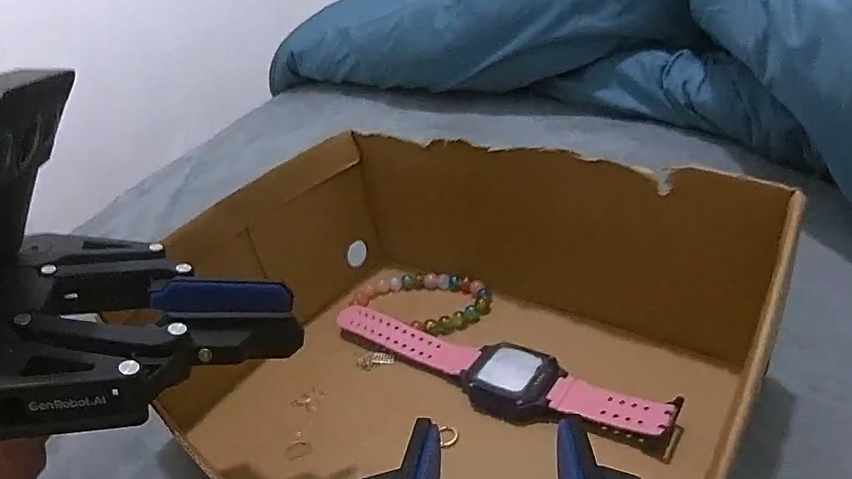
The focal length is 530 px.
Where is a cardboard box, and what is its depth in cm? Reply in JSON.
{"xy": [654, 291], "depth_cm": 27.3}
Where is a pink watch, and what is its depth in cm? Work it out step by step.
Pixel: (508, 380)
Opposite edges: (491, 414), (514, 345)
Size in the image = √((514 - 491)² + (414 - 345)²) = 73 px
True size ≈ 3.9 cm
Depth = focal length · true size / size in the image = 530 · 3.9 / 73 = 28.3 cm
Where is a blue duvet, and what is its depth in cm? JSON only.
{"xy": [767, 15], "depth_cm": 30.7}
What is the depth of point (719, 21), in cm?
38.7
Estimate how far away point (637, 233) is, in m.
0.259
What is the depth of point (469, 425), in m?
0.267
